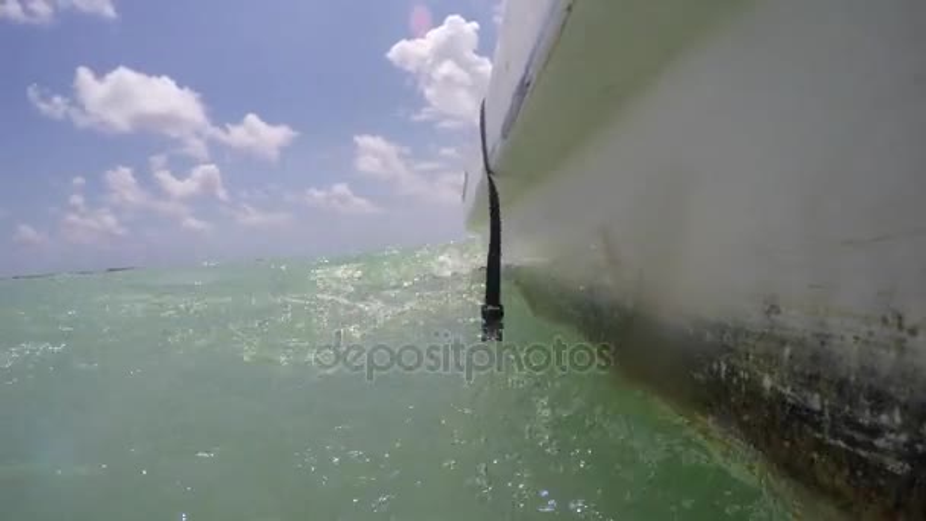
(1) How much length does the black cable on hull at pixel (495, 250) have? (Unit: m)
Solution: 0.60 m
